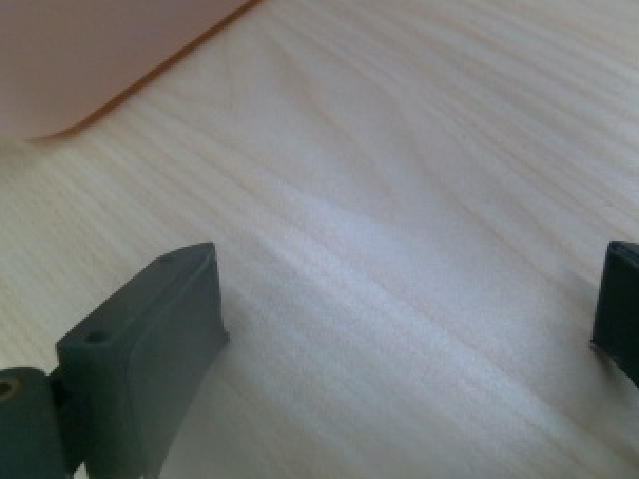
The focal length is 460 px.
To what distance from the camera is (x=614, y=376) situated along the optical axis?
0.09 m

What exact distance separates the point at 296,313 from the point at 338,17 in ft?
0.31

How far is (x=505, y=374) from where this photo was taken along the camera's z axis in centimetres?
9.6

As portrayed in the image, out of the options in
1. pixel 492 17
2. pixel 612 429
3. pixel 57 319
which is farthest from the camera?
pixel 492 17

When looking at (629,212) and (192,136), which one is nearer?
(629,212)

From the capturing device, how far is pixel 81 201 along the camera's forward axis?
123 mm

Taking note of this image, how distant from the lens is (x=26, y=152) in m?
0.13

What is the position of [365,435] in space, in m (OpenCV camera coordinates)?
(0.010, 0.041, 0.094)

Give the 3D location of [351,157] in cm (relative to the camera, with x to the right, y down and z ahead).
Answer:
(0.9, -2.2, 12.1)

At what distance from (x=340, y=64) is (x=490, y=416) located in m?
0.10

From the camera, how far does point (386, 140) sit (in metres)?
0.12

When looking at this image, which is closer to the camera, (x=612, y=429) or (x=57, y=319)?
(x=612, y=429)

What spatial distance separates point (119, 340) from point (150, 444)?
1.7 centimetres

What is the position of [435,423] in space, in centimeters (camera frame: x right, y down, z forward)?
(2.4, 3.8, 9.4)

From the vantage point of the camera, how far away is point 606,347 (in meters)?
0.09

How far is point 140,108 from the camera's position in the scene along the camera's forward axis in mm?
134

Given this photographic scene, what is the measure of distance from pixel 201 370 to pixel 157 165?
0.07 metres

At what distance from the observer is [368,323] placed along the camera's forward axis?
0.339ft

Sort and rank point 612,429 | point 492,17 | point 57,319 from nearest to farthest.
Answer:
point 612,429 → point 57,319 → point 492,17

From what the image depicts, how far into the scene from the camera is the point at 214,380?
0.336 ft

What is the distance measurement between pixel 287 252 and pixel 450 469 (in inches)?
2.33

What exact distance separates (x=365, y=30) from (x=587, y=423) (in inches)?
4.75

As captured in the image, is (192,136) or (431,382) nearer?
(431,382)
